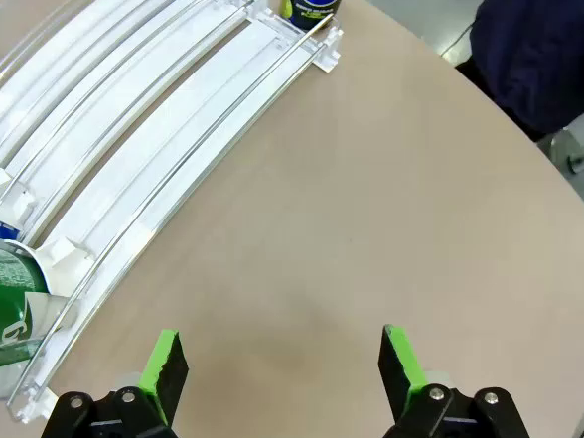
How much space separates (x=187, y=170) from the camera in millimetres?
251

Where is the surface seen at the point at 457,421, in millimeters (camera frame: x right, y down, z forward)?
(47, 57, 84)

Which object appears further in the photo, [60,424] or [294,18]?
[294,18]

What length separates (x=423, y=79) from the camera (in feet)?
1.031

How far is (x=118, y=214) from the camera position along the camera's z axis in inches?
9.27

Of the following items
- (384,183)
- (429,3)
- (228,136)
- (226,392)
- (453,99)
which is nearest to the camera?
(226,392)

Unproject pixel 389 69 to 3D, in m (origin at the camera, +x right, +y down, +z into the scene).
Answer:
(0.091, -0.140, 0.309)

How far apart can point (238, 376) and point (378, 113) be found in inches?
9.36

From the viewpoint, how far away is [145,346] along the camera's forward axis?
22.8 cm

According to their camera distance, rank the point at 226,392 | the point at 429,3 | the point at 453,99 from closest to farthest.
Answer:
the point at 226,392
the point at 453,99
the point at 429,3

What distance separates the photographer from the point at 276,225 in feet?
0.858

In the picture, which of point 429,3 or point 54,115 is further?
point 429,3

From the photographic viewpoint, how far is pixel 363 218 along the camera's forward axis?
0.274 meters

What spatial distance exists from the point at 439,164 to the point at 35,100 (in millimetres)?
355

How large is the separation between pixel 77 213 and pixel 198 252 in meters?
0.095

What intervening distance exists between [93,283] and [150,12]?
23.9 centimetres

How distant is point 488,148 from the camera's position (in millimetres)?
313

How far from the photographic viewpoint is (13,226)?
21.0cm

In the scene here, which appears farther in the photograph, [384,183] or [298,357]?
[384,183]

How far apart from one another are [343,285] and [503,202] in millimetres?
181

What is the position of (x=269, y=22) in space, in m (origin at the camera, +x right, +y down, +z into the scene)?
(-0.020, -0.173, 0.286)

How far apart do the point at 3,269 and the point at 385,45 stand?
34.8cm

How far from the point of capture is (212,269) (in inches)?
9.73
